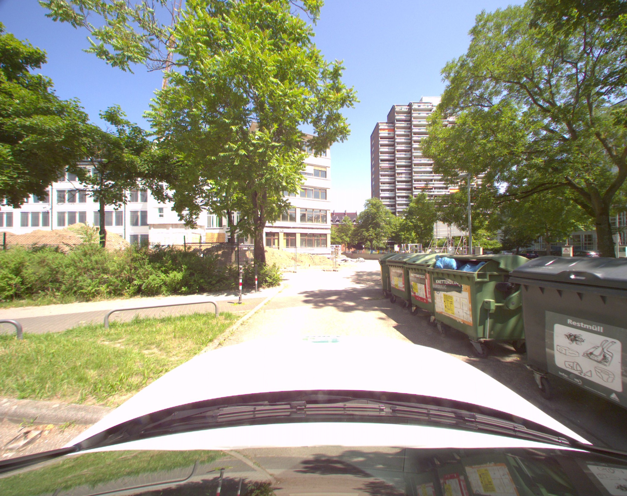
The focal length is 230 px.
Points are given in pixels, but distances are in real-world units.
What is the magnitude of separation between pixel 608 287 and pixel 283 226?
121 ft

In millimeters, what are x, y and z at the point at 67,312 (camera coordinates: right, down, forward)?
(-5867, 1515, 5507)

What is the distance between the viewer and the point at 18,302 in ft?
21.8

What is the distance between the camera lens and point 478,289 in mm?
3305

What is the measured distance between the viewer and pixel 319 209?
134 feet

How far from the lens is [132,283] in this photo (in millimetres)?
8214

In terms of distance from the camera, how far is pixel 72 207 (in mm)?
42190

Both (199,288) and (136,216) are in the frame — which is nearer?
(199,288)

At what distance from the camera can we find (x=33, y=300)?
6.85m

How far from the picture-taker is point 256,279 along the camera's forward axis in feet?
28.7

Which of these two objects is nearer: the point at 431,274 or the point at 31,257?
the point at 431,274

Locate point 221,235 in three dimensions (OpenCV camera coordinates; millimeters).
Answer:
(-17123, -2029, 41565)

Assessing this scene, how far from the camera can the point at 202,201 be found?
31.8 feet

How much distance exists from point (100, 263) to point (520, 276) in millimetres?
10793

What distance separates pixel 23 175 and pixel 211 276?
6.76m

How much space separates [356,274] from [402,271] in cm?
983

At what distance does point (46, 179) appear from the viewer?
349 inches

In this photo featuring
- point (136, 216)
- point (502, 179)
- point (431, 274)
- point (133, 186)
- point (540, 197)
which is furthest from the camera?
point (136, 216)

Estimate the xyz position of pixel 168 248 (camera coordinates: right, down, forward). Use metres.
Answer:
(-5.86, 0.06, 9.22)

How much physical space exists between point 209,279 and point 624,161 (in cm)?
1938

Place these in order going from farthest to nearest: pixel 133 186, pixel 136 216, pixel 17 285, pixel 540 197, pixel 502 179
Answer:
1. pixel 136 216
2. pixel 540 197
3. pixel 502 179
4. pixel 133 186
5. pixel 17 285

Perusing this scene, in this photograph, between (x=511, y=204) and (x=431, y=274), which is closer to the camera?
(x=431, y=274)

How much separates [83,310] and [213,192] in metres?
5.03
